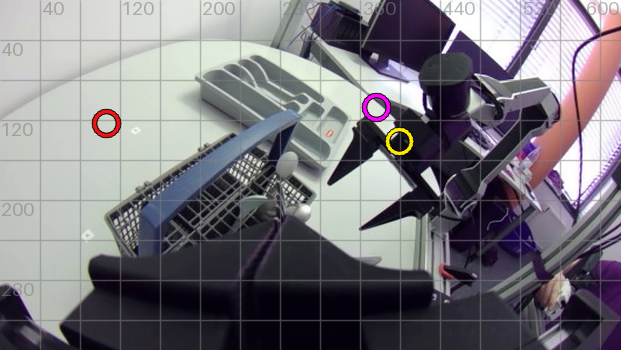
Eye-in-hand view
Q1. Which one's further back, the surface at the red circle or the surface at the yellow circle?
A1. surface at the red circle

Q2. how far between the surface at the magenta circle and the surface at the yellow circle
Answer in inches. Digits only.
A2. 29.5

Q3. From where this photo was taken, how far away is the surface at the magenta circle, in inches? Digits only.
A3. 39.5

